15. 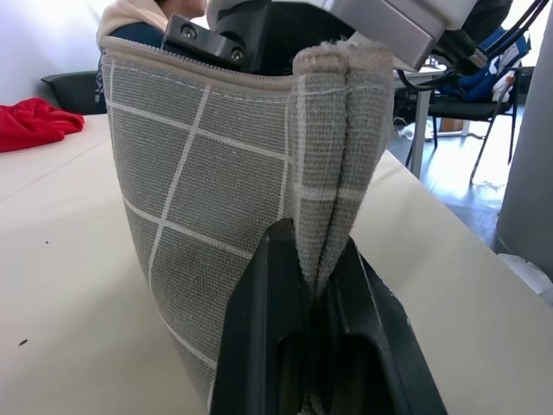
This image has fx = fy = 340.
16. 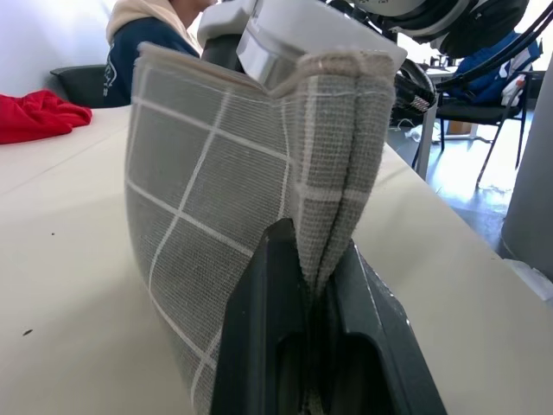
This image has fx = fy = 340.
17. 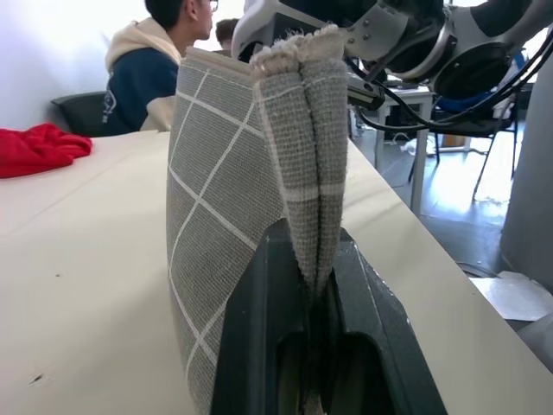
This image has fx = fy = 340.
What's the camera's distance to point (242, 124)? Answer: 4.8 inches
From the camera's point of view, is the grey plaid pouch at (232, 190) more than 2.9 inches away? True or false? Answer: True
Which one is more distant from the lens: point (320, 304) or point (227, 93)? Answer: Point (227, 93)
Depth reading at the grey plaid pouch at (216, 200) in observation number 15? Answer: 4.3 inches
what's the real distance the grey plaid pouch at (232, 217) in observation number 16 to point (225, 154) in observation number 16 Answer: 0.9 inches
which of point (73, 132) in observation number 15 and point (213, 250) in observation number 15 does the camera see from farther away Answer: Point (73, 132) in observation number 15
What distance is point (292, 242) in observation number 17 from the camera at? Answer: 2.6 inches
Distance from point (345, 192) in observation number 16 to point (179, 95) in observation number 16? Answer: 4.0 inches
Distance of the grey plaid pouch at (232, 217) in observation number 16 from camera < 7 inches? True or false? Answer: True
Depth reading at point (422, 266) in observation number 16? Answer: 8.9 inches
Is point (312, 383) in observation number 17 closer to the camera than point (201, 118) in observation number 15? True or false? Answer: True
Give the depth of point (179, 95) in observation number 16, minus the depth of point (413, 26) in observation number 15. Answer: 1.6 inches
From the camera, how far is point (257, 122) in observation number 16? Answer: 4.4 inches
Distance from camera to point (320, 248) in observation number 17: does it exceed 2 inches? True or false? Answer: True
